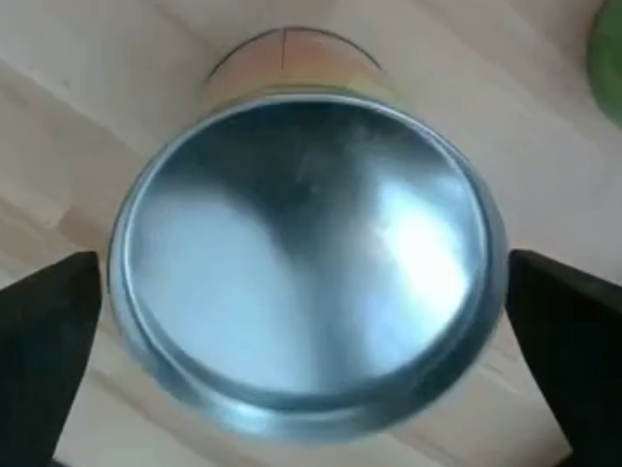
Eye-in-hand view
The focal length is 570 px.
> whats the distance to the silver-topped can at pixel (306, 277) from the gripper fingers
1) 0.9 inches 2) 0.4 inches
2
